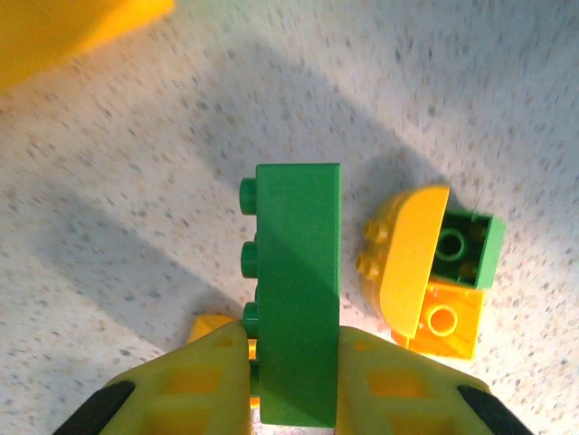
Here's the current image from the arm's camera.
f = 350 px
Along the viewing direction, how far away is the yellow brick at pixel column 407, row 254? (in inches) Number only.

5.6

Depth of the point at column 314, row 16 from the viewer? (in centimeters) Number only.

16.9

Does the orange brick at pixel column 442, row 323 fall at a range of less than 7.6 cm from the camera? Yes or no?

no

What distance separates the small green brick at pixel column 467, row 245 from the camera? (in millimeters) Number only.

150

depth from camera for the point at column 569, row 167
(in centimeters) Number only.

17.7

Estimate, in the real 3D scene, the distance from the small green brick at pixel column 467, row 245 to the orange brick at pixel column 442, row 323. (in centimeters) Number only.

3.6

